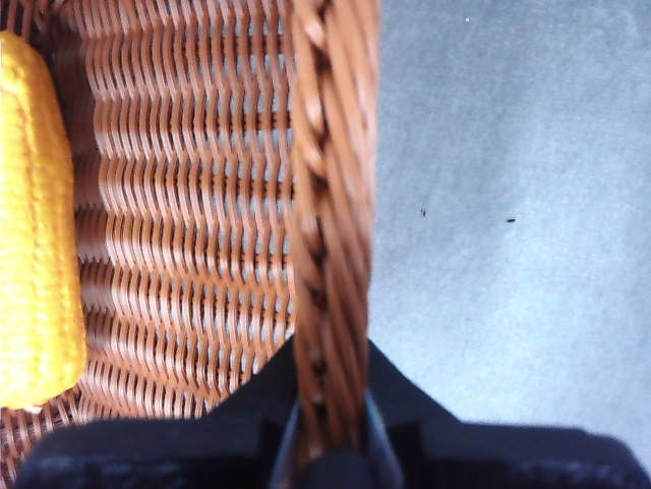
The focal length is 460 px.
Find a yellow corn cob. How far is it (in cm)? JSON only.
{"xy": [36, 225], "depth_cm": 20.2}
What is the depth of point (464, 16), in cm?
26.5
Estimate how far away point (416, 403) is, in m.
0.087
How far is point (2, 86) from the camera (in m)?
0.195
